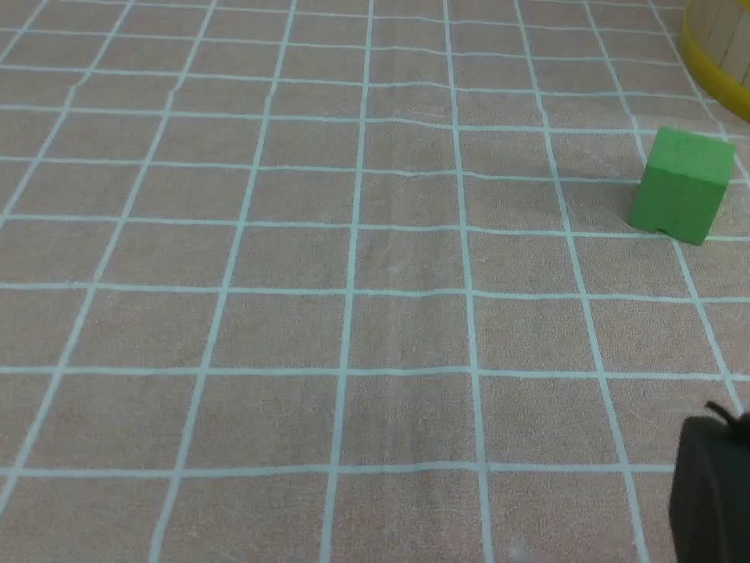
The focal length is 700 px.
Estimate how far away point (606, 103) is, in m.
0.382
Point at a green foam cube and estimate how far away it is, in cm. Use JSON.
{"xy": [688, 169], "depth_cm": 29.1}
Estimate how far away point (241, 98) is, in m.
0.354
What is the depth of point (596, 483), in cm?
22.3
